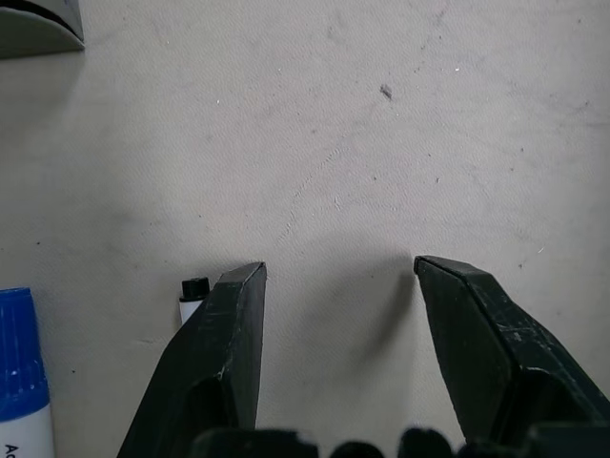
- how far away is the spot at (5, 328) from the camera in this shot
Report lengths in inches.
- Its depth is about 3.8in.
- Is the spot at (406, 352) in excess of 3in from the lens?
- Yes.
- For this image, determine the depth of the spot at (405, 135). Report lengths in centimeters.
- The spot at (405, 135) sits about 11.3cm away.
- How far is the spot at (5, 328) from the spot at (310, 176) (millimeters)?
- Roughly 92mm.
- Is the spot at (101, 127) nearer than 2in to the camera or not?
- No.
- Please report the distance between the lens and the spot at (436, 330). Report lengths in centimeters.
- Somewhere near 9.4cm.
